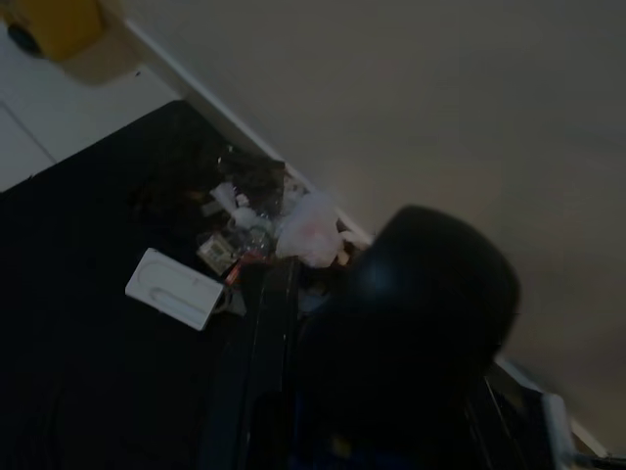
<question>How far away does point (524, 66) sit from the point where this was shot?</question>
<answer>Around 35.4 cm.</answer>
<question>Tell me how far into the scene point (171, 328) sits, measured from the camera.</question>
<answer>About 69.6 cm from the camera.</answer>
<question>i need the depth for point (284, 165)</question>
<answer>I'd estimate 76.1 cm.</answer>
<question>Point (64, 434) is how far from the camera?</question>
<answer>It's roughly 61.1 cm from the lens.</answer>
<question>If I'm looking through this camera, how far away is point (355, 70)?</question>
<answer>It's about 49.3 cm away.</answer>
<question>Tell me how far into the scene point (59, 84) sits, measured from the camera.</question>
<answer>Somewhere near 86.8 cm.</answer>
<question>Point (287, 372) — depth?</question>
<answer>I'd estimate 6.9 cm.</answer>
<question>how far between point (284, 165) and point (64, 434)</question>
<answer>About 58.0 cm apart.</answer>
